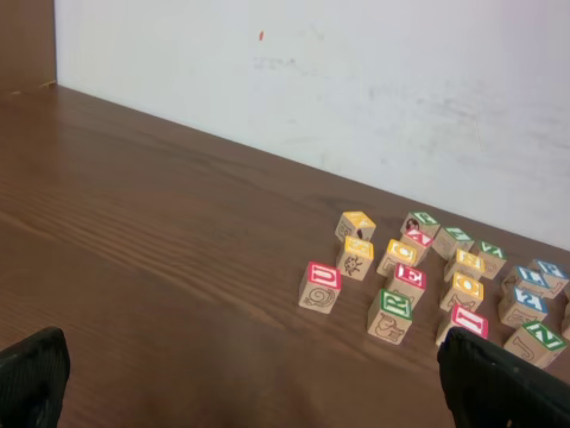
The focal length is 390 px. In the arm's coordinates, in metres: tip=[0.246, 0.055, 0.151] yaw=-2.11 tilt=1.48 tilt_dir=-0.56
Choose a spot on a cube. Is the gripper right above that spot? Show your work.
Cube: at (388, 315)
Spot straight below the gripper: below the image
Offset right in the image ≈ 0.150 m
Offset up in the image ≈ 0.168 m
Image right, in the arm's axes = (cos(yaw), sin(yaw)) = (cos(-2.11), sin(-2.11)) = (-0.513, -0.858)
Image up, in the arm's axes = (-sin(yaw), cos(yaw)) = (0.858, -0.513)
Move = offset right × image right + offset up × image up = 0.150 × (-0.513, -0.858) + 0.168 × (0.858, -0.513) = (0.067, -0.215) m
Goal = tip + move = (0.246, 0.055) + (0.067, -0.215) = (0.313, -0.160) m
Distance to move = √(0.067² + (-0.215)²) = 0.225 m
Lined up (within 0.02 m)? 0.225 ≥ 0.02, so no
